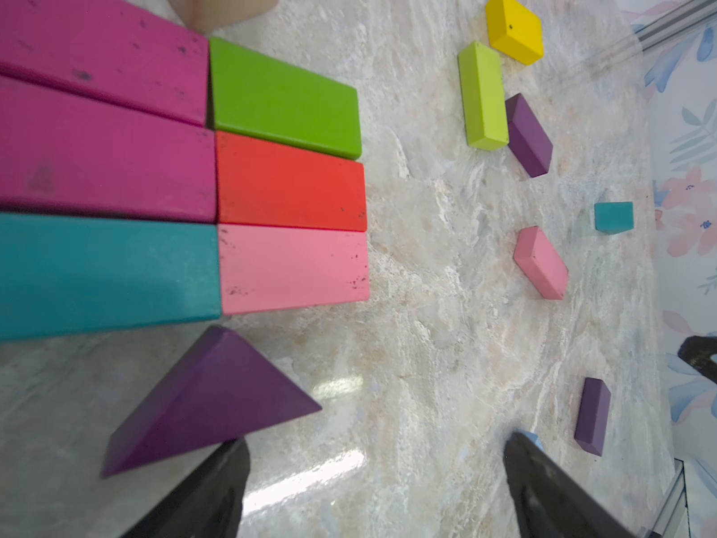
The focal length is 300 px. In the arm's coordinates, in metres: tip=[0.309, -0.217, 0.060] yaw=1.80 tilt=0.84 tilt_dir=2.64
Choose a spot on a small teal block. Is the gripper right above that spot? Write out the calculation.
Small teal block: pixel (49, 275)
Spot straight below the gripper: (316, 408)
Offset right in the image ≈ -0.082 m
Offset up in the image ≈ 0.048 m
Image right, in the arm's axes = (cos(yaw), sin(yaw)) = (cos(1.80), sin(1.80)) = (-0.227, 0.974)
Image up, in the arm's axes = (-sin(yaw), cos(yaw)) = (-0.974, -0.227)
Move = offset right * image right + offset up * image up = -0.082 * (-0.227, 0.974) + 0.048 * (-0.974, -0.227) = (-0.028, -0.091) m
Goal = tip + move = (0.309, -0.217) + (-0.028, -0.091) = (0.281, -0.308) m
Length of the move = sqrt((-0.028)^2 + (-0.091)^2) = 0.095 m
Lined up (within 0.02 m)? 0.095 >= 0.02, so no
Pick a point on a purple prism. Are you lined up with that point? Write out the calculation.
Purple prism: pixel (530, 144)
Spot straight below the gripper: (316, 408)
Offset right in the image ≈ 0.169 m
Offset up in the image ≈ 0.161 m
Image right, in the arm's axes = (cos(yaw), sin(yaw)) = (cos(1.80), sin(1.80)) = (-0.227, 0.974)
Image up, in the arm's axes = (-sin(yaw), cos(yaw)) = (-0.974, -0.227)
Move = offset right * image right + offset up * image up = 0.169 * (-0.227, 0.974) + 0.161 * (-0.974, -0.227) = (-0.195, 0.128) m
Goal = tip + move = (0.309, -0.217) + (-0.195, 0.128) = (0.114, -0.089) m
Length of the move = sqrt((-0.195)^2 + 0.128^2) = 0.233 m
Lined up (within 0.02 m)? 0.233 >= 0.02, so no
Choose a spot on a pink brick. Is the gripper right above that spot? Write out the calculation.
Pink brick: pixel (536, 256)
Spot straight below the gripper: (316, 408)
Offset right in the image ≈ 0.169 m
Offset up in the image ≈ 0.078 m
Image right, in the arm's axes = (cos(yaw), sin(yaw)) = (cos(1.80), sin(1.80)) = (-0.227, 0.974)
Image up, in the arm's axes = (-sin(yaw), cos(yaw)) = (-0.974, -0.227)
Move = offset right * image right + offset up * image up = 0.169 * (-0.227, 0.974) + 0.078 * (-0.974, -0.227) = (-0.114, 0.147) m
Goal = tip + move = (0.309, -0.217) + (-0.114, 0.147) = (0.195, -0.070) m
Length of the move = sqrt((-0.114)^2 + 0.147^2) = 0.186 m
Lined up (within 0.02 m)? 0.186 >= 0.02, so no
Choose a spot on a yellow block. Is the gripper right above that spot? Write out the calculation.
Yellow block: pixel (512, 23)
Spot straight below the gripper: (316, 408)
Offset right in the image ≈ 0.145 m
Offset up in the image ≈ 0.243 m
Image right, in the arm's axes = (cos(yaw), sin(yaw)) = (cos(1.80), sin(1.80)) = (-0.227, 0.974)
Image up, in the arm's axes = (-sin(yaw), cos(yaw)) = (-0.974, -0.227)
Move = offset right * image right + offset up * image up = 0.145 * (-0.227, 0.974) + 0.243 * (-0.974, -0.227) = (-0.270, 0.086) m
Goal = tip + move = (0.309, -0.217) + (-0.270, 0.086) = (0.039, -0.131) m
Length of the move = sqrt((-0.270)^2 + 0.086^2) = 0.283 m
Lined up (within 0.02 m)? 0.283 >= 0.02, so no
